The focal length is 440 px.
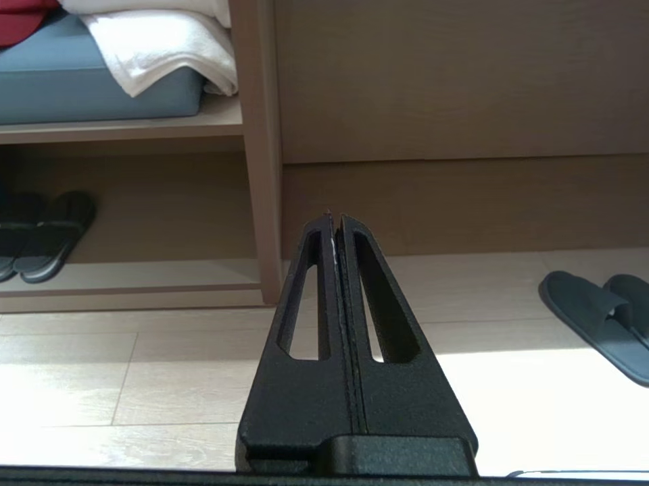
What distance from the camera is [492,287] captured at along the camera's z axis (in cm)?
98.1

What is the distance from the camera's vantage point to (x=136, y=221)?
3.315 ft

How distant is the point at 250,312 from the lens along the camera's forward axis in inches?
36.37

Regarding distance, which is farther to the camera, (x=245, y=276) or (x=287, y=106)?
(x=287, y=106)

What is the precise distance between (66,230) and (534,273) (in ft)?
3.453

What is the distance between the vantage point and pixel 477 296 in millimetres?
965

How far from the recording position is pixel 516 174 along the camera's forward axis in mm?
1273

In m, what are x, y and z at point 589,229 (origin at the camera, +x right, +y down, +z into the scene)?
(0.650, -0.035, 1.118)

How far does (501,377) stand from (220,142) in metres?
0.884

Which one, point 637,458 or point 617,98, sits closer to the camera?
point 637,458

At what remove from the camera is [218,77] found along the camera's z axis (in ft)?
2.125

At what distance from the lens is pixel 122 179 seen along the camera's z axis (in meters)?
1.123

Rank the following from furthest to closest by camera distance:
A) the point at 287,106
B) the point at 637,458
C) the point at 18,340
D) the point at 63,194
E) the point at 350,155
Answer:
the point at 350,155, the point at 287,106, the point at 63,194, the point at 18,340, the point at 637,458

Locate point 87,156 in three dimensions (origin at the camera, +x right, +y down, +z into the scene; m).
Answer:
(-0.667, -0.246, 1.194)

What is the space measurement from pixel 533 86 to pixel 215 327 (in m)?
1.016

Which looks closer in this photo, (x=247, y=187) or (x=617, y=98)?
(x=247, y=187)

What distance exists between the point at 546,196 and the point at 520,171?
116mm

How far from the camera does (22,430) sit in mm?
724

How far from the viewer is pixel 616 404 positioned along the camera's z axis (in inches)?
31.32

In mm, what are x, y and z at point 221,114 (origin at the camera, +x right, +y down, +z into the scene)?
(-157, -197, 662)

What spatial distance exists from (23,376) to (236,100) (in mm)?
661

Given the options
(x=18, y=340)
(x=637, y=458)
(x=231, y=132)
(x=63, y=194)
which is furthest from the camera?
(x=63, y=194)

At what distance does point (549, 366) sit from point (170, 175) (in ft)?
3.182
